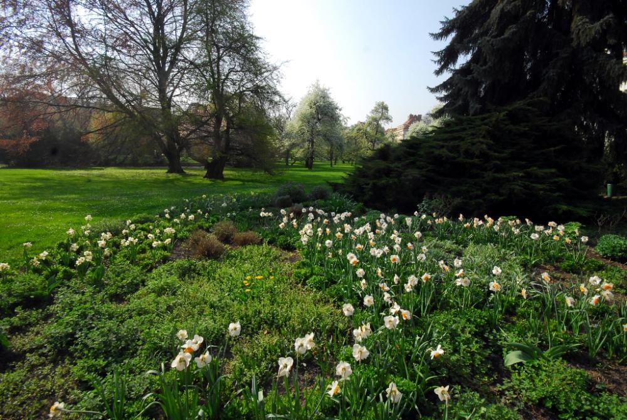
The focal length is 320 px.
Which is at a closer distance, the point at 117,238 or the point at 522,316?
the point at 522,316

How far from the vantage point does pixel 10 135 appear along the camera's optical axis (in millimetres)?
25219

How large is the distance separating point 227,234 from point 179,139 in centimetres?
1625

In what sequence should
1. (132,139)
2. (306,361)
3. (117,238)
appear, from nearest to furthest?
(306,361), (117,238), (132,139)

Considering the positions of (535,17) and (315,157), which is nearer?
(535,17)

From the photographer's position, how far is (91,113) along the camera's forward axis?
1839 centimetres

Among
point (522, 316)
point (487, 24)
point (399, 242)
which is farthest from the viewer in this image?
point (487, 24)

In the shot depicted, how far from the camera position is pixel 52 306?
3299 millimetres

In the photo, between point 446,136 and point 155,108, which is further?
point 155,108

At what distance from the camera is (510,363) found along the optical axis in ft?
7.72

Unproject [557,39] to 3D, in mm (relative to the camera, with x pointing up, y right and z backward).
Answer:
(5105, 7291, -9469)

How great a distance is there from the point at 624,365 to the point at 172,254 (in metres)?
5.58

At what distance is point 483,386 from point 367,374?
0.89 metres

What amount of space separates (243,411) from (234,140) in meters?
19.3

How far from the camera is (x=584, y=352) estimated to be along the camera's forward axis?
2.66m

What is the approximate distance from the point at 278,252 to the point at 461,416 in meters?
3.72

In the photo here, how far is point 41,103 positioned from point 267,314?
20.2m

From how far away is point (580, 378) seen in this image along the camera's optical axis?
2.15 meters

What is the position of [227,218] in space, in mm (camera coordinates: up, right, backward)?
(-201, -1972, -7234)

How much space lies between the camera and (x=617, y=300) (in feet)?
11.6

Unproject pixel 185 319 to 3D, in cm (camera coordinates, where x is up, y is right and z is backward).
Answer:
(-106, -124, -306)

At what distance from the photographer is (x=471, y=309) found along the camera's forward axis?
9.88 feet

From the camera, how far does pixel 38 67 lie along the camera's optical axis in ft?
52.2
